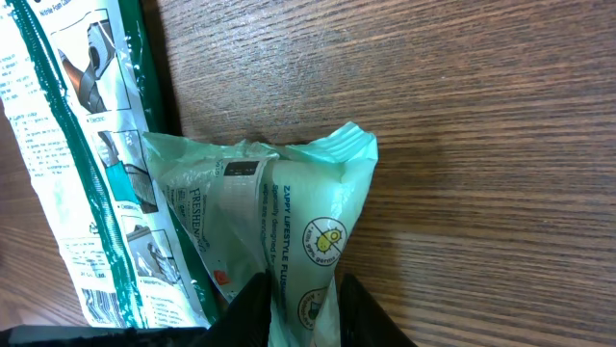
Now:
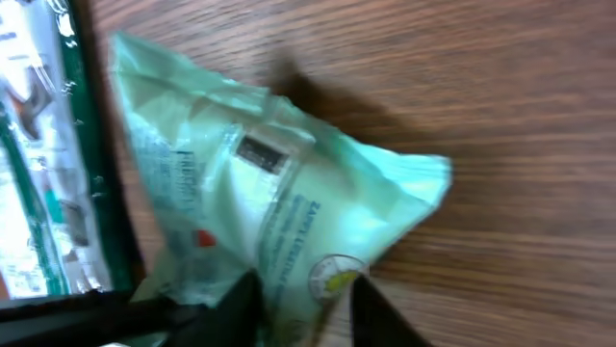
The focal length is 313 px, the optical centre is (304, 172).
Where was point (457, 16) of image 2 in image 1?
out of view
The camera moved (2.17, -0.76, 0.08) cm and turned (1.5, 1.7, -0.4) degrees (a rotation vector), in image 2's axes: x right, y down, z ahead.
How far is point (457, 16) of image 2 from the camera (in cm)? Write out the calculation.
Match in image 1: out of view, so can't triangulate
Depth by eye: about 7.2 cm
